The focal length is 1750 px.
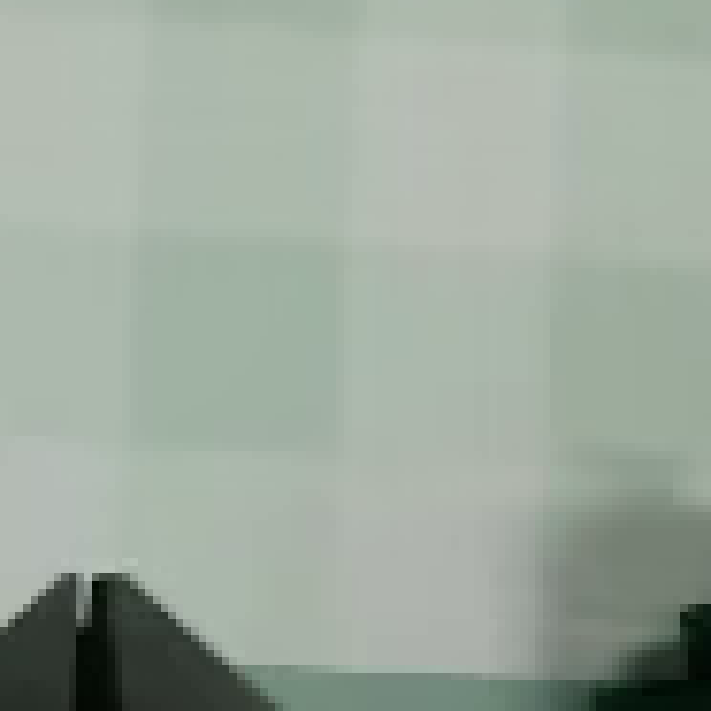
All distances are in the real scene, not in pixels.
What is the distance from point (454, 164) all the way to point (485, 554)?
0.076 meters

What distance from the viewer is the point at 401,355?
346 millimetres

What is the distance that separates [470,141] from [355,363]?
0.049 metres

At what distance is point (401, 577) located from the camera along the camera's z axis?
0.346m

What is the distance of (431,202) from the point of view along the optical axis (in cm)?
34.8

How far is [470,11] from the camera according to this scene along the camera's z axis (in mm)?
350

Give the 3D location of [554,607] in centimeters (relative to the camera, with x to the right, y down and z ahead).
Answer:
(3.8, 4.9, 35.3)

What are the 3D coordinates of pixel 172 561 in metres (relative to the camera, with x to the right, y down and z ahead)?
(-0.035, 0.040, 0.335)

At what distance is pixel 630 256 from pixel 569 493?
0.158ft

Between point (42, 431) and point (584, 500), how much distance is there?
0.351 ft

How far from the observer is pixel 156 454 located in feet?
1.097

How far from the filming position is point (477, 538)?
0.350 m

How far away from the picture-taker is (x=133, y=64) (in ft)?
1.095

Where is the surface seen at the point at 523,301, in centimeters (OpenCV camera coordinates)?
(3.2, -1.1, 35.2)

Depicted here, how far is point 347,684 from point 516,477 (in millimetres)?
52

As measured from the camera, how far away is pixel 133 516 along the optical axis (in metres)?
0.333

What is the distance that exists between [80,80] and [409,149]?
66 mm

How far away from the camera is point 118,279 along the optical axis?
1.092 feet
